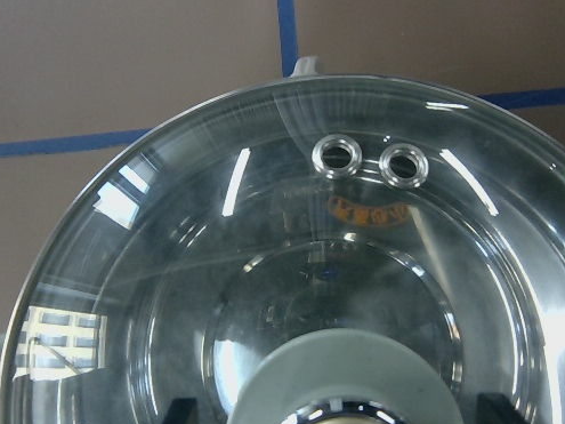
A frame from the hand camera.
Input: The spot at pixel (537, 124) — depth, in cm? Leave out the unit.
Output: 30.9
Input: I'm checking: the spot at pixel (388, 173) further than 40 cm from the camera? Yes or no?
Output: No.
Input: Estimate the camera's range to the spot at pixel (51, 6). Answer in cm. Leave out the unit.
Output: 33.7
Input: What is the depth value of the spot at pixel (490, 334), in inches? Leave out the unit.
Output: 9.1
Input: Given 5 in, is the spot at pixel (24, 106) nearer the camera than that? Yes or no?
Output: No.
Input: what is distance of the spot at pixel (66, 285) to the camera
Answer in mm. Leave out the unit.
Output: 195
